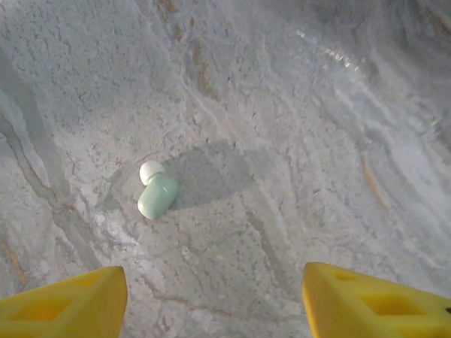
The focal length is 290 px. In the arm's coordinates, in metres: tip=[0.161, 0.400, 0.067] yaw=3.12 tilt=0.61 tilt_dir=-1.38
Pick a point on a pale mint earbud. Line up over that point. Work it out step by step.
Pale mint earbud: at (159, 194)
Where the gripper would land: (228, 256)
Error right in the picture ≈ -0.032 m
Error up in the picture ≈ 0.030 m
Picture right, in the arm's axes = (cos(yaw), sin(yaw)) = (cos(3.12), sin(3.12)) = (-1.000, 0.022)
Picture up, in the arm's axes = (-sin(yaw), cos(yaw)) = (-0.022, -1.000)
Move = error right · picture right + error up · picture up = -0.032 · (-1.000, 0.022) + 0.030 · (-0.022, -1.000) = (0.031, -0.031) m
New position = tip + move = (0.161, 0.400) + (0.031, -0.031) = (0.192, 0.369) m
Distance to move = √(0.031² + (-0.031)²) = 0.044 m
Already lined up (within 0.02 m)? 0.044 ≥ 0.02, so no
